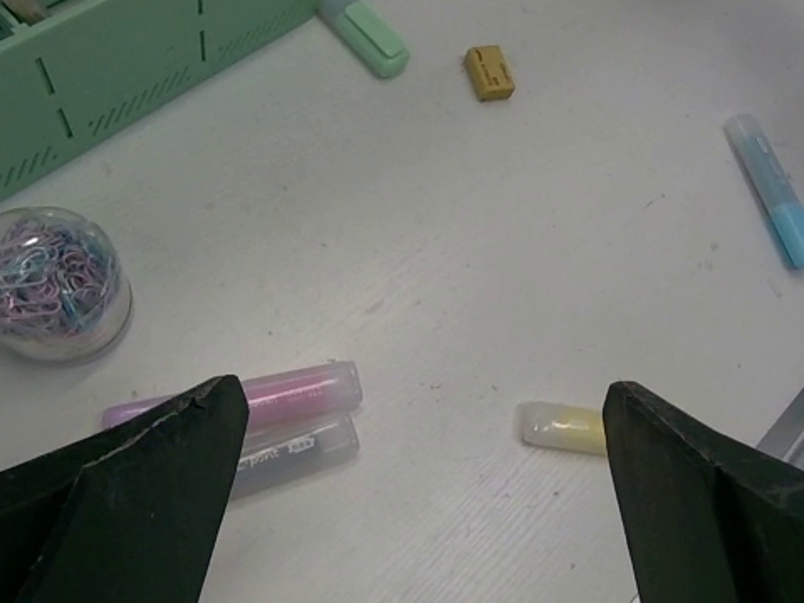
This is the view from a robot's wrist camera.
(1) If the green highlighter at pixel (361,32) were pushed toward the right edge of the photo, would it get horizontally farther from the yellow highlighter at pixel (564,427)?
Solution: no
(2) With y measured upward from the image's bottom edge, which of the yellow highlighter at pixel (564,427) or the green highlighter at pixel (361,32) comes first when sorting by y descending?
Solution: the green highlighter
